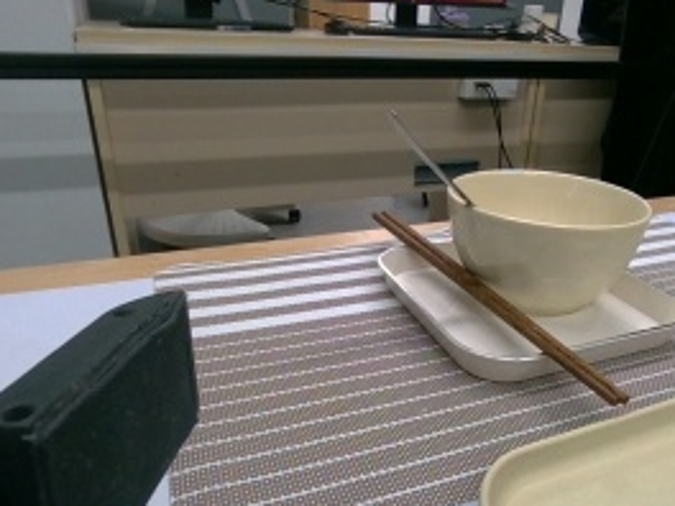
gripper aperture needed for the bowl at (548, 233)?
99 millimetres.
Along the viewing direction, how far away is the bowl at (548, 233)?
285 millimetres.
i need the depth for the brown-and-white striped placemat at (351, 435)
236 millimetres.
